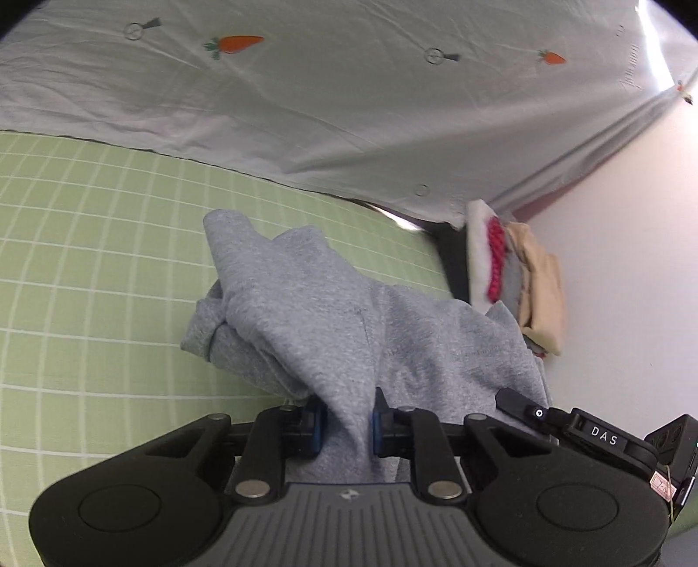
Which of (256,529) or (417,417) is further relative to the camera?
(417,417)

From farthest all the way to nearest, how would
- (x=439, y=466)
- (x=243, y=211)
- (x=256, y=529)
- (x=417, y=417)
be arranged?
(x=243, y=211) → (x=417, y=417) → (x=439, y=466) → (x=256, y=529)

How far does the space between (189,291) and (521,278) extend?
555mm

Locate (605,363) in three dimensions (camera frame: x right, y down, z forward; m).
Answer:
(0.588, 0.101, 0.570)

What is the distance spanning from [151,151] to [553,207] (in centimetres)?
88.2

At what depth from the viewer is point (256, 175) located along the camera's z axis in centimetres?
44.7

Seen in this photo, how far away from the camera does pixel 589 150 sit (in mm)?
519

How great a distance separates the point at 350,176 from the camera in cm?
53.1

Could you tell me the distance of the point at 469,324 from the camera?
19.0 centimetres

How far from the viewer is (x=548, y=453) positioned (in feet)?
0.229

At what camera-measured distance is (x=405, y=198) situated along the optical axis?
616mm

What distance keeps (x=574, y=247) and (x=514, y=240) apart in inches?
9.21

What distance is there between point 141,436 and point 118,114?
418mm

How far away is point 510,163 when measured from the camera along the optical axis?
564mm

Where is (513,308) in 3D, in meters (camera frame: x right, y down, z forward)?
(0.299, -0.019, 0.538)

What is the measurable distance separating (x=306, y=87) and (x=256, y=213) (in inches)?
7.88

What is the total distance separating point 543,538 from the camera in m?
0.040

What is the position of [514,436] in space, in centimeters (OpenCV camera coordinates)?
(4.8, 3.4, 8.1)

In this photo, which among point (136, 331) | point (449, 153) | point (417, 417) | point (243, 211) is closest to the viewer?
point (417, 417)

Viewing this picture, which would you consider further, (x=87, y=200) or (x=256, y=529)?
(x=87, y=200)

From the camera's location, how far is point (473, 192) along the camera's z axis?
629mm

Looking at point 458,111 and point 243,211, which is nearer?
point 243,211

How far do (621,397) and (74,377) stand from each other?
2.950ft
